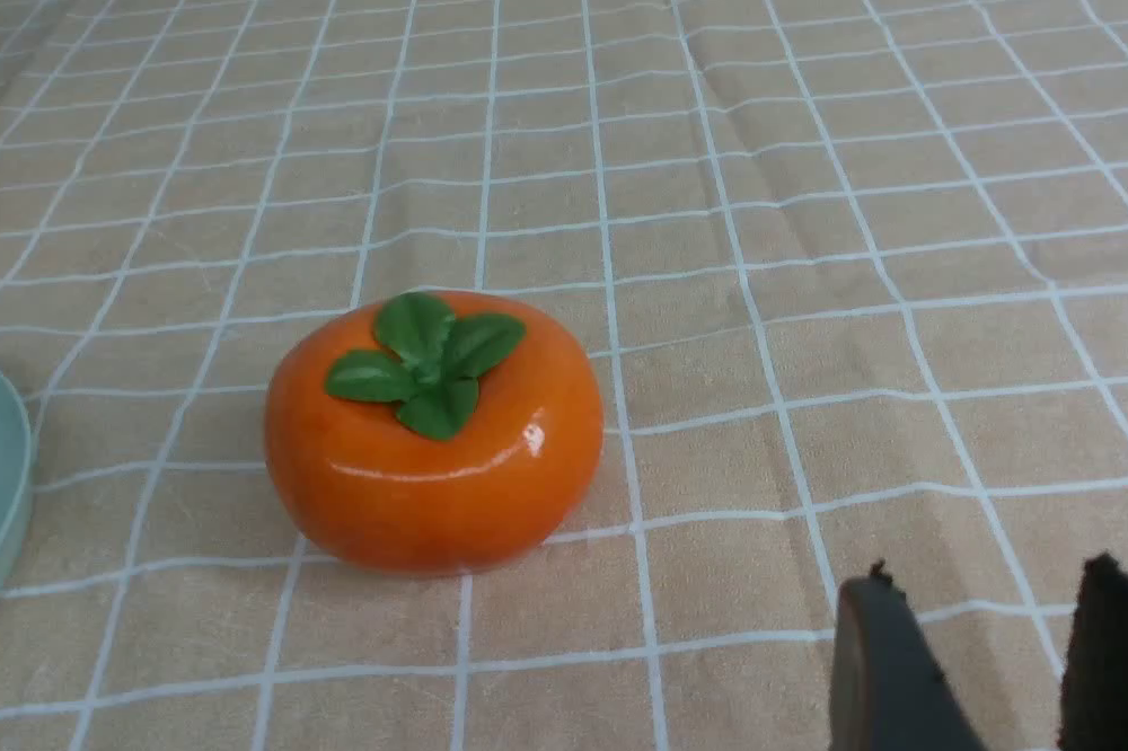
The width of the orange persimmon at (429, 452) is 9 cm.
